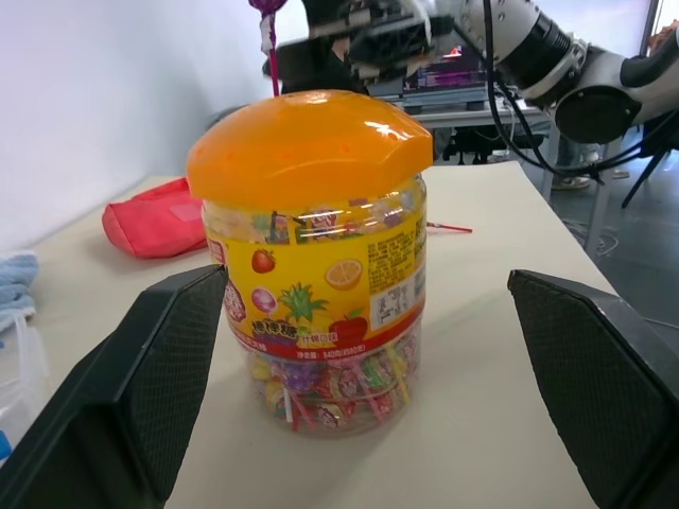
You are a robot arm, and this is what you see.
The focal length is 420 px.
Q: Not the length, the width: how wide is the jar?
A. 976 mm
B. 108 mm
C. 225 mm
D. 468 mm
A: B
Q: What would a ruler say the jar is, lengthwise?
A. 107 mm
B. 35 mm
C. 185 mm
D. 61 mm
A: C
Q: How far is the jar from where the picture was taken?
A. 286 mm
B. 184 mm
C. 118 mm
A: B
